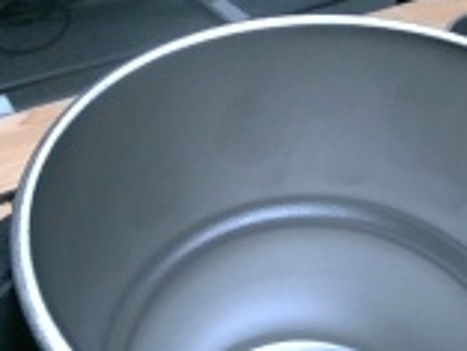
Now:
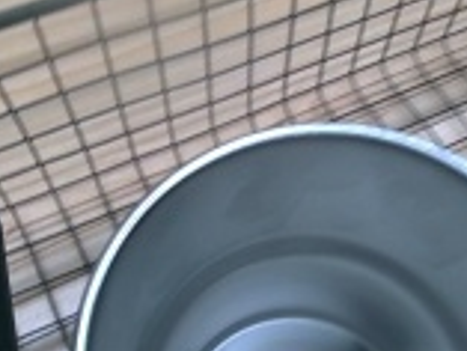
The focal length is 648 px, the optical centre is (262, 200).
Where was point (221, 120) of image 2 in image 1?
hidden
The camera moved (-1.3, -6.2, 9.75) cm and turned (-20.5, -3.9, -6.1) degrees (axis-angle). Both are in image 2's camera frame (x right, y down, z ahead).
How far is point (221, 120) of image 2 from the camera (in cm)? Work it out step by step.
Same point in image 1: hidden, so can't triangulate
Depth ≈ 21.4 cm
